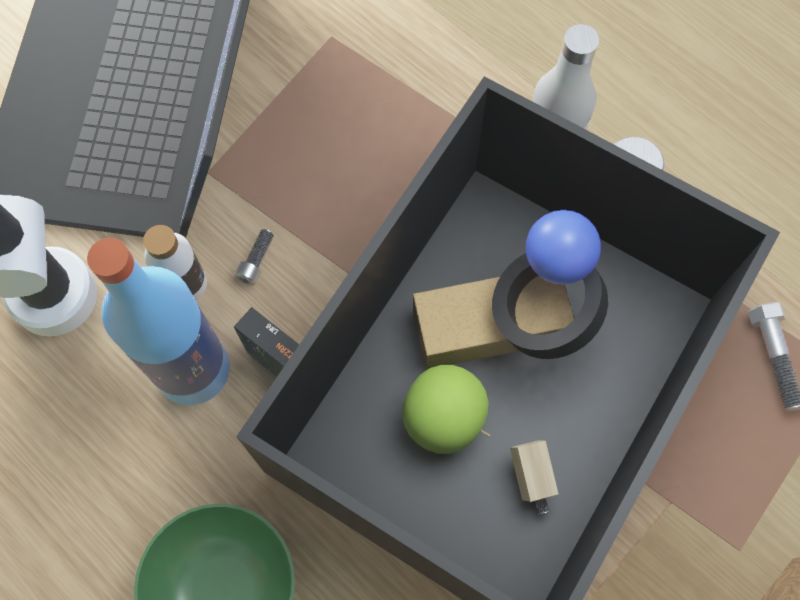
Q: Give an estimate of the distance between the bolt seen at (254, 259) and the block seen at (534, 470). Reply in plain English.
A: Straight-line distance, the bolt seen at (254, 259) to the block seen at (534, 470): 36 cm.
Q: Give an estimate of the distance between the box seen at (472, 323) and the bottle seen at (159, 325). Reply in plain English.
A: Straight-line distance, the box seen at (472, 323) to the bottle seen at (159, 325): 31 cm.
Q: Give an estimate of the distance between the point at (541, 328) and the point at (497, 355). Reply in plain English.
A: Straight-line distance, the point at (541, 328) to the point at (497, 355): 7 cm.
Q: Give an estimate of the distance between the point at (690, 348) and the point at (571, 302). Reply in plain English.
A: Straight-line distance, the point at (690, 348) to the point at (571, 302): 13 cm.
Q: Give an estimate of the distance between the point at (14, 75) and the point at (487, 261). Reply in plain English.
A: Straight-line distance, the point at (14, 75) to the point at (487, 261): 57 cm.
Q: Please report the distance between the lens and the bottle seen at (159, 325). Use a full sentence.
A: The camera sees the bottle seen at (159, 325) at a depth of 79 cm.
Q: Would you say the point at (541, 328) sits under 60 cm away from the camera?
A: No
